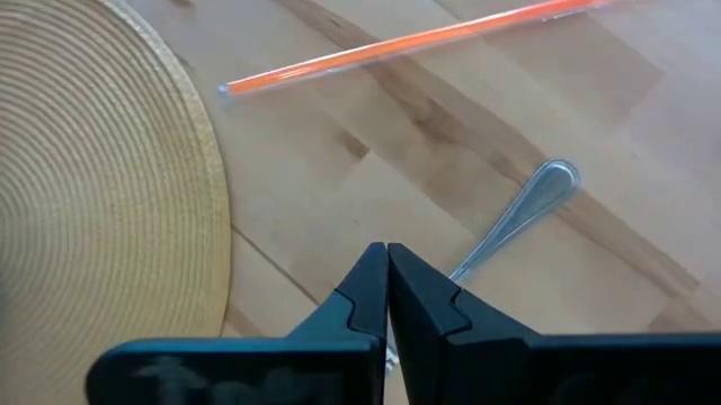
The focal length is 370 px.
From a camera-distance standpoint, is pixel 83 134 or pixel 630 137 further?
pixel 83 134

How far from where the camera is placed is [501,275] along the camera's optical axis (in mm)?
196

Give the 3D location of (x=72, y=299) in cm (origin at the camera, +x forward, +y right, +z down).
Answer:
(22.3, -17.6, 6.1)

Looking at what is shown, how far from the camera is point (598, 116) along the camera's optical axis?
7.60 inches

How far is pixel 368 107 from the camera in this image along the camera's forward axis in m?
0.21

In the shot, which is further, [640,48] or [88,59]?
[88,59]

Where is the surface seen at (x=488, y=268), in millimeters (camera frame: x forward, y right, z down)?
(197, 70, 37)

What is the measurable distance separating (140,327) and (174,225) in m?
0.07

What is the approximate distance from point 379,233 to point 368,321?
14.1cm

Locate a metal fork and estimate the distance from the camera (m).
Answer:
[513, 219], 0.196 m

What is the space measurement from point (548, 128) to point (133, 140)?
0.787ft

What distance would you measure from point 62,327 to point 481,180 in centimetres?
26.5

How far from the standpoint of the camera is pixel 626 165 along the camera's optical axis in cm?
19.1

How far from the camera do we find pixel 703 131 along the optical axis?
0.613 feet

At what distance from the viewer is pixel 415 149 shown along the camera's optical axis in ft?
0.67

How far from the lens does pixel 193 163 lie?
0.21 metres

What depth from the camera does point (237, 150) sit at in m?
0.22

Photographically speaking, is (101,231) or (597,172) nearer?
(597,172)
